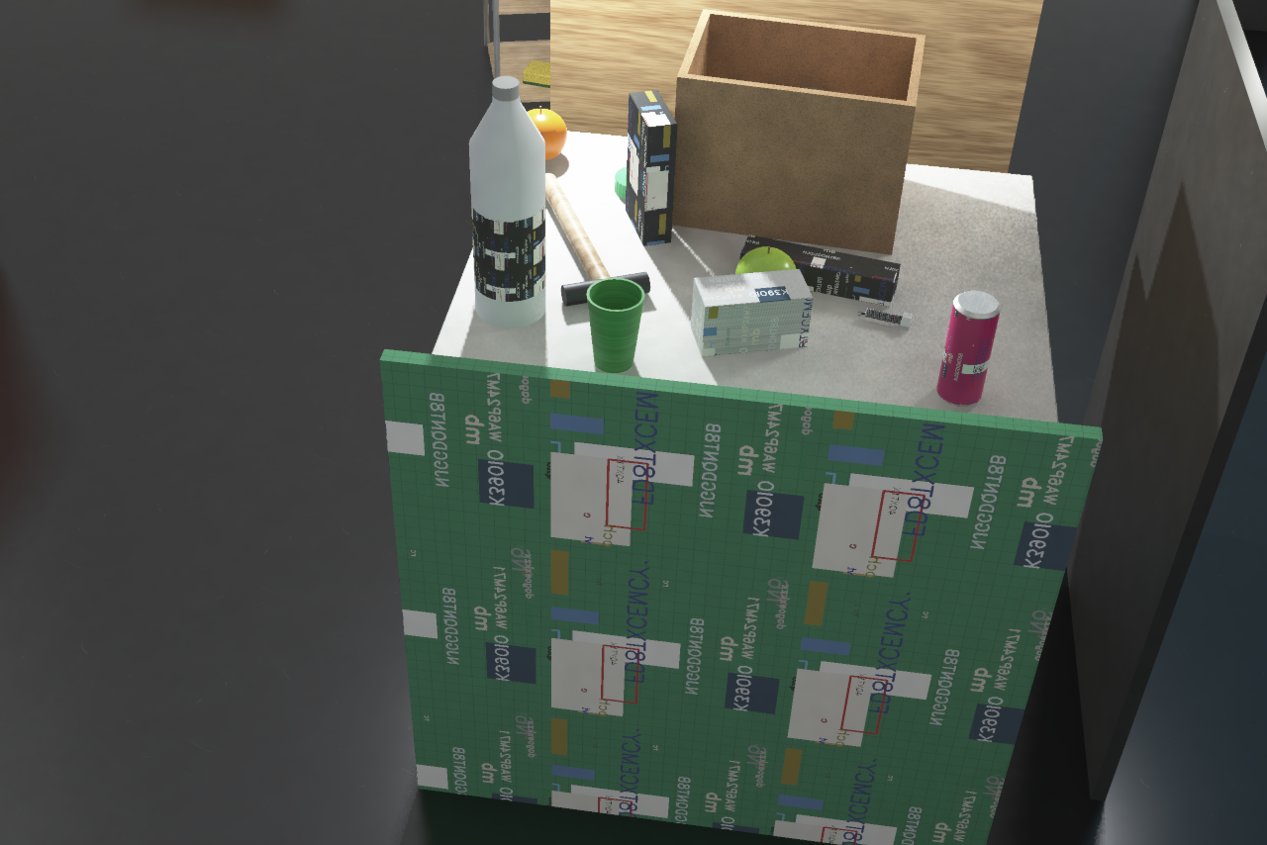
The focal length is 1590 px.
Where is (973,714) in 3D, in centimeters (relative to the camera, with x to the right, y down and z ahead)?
(41.3, 35.6, 193.8)

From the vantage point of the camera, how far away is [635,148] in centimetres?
206.6

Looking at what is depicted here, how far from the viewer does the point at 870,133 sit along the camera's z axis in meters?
2.00

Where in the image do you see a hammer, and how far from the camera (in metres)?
(581, 247), 2.057 metres

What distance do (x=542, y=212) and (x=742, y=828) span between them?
0.87 metres

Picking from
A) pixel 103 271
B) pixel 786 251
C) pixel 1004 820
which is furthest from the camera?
pixel 103 271

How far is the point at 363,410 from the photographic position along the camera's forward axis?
2.80 meters

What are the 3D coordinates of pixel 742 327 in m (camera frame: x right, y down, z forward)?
(0.131, -0.114, 1.908)

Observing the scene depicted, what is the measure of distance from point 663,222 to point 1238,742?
1120 millimetres

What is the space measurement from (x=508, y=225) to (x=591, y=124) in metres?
0.86

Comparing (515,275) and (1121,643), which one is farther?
(1121,643)

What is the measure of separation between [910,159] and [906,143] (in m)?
0.65

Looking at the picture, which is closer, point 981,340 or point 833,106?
point 981,340

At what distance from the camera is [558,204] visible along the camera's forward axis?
2.13 m

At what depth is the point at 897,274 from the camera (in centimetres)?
200.9

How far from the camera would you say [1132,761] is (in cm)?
226.0

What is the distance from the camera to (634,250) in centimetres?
209.8

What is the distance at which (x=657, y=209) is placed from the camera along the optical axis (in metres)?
2.07
